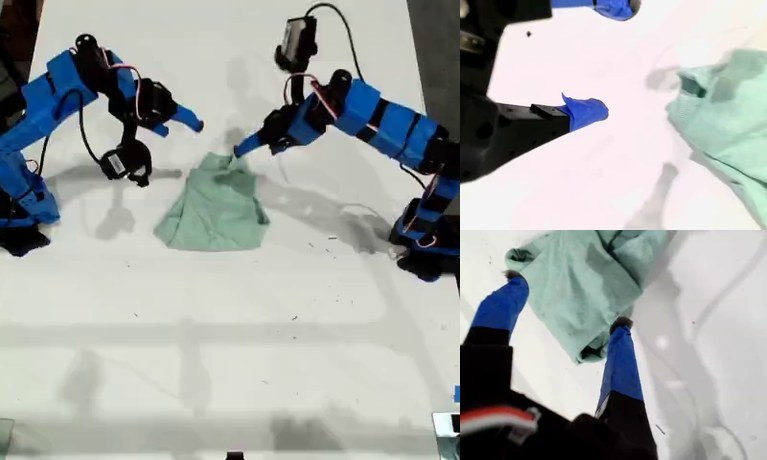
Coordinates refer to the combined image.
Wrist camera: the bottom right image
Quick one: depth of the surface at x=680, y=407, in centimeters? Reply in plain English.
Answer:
The surface at x=680, y=407 has a depth from the camera of 29.3 cm.
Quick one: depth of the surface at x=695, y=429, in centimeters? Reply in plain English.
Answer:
The surface at x=695, y=429 has a depth from the camera of 29.4 cm.
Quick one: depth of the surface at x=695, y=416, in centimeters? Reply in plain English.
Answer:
The surface at x=695, y=416 has a depth from the camera of 28.6 cm.
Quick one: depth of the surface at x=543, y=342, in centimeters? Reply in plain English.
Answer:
The surface at x=543, y=342 has a depth from the camera of 38.4 cm.
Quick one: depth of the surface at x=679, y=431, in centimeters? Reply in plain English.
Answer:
The surface at x=679, y=431 has a depth from the camera of 30.7 cm.
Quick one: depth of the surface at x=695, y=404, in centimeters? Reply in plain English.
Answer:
The surface at x=695, y=404 has a depth from the camera of 27.9 cm.
